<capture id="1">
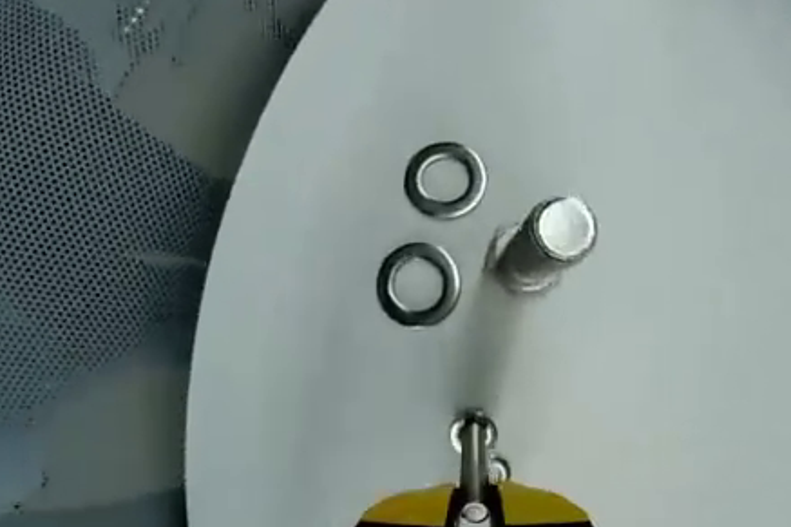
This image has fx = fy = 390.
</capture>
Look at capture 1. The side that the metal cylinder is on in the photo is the right.
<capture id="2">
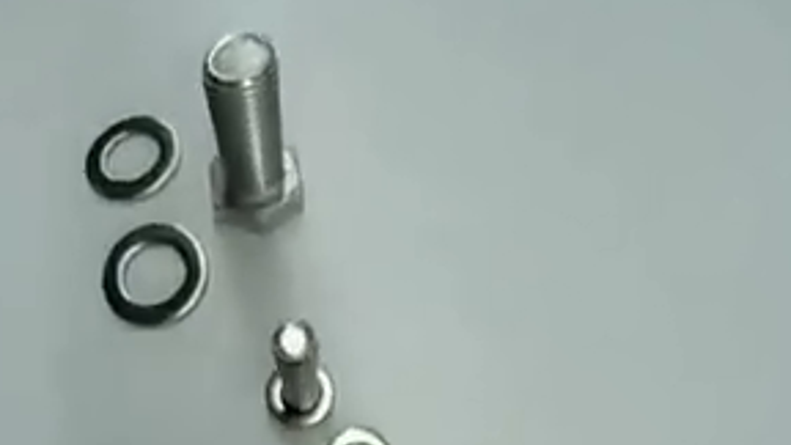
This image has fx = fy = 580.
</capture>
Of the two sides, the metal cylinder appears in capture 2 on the left.
